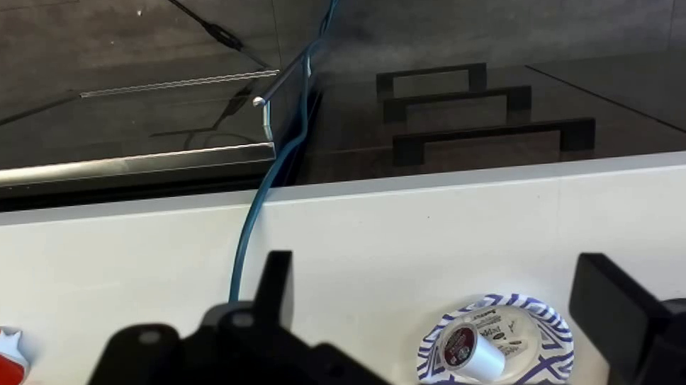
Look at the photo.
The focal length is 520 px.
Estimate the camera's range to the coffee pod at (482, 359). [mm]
About 486mm
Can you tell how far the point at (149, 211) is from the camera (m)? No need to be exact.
About 0.48m
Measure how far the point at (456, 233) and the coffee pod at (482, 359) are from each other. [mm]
About 122mm
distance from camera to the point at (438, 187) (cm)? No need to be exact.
About 47cm
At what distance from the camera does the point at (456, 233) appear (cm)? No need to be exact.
About 48cm
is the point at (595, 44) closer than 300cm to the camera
Yes
